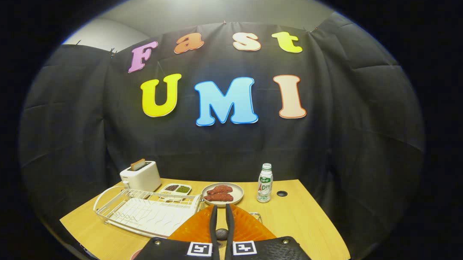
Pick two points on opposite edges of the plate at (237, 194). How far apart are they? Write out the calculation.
True span ~ 19.9 cm
Edge pixels: (202, 194), (243, 194)
Span in pixels = 243 - 202 = 41 px
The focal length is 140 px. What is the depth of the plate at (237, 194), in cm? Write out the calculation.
Depth = focal length * true span / span in pixels = 140 * 19.9 / 41 = 68.0 cm
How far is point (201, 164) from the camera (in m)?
0.839
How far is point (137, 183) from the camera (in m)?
0.564
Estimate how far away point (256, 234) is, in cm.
8.1
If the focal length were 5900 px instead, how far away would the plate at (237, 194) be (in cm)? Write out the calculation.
Depth = focal length * true span / span in pixels = 5900 * 19.9 / 41 = 2863.7 cm
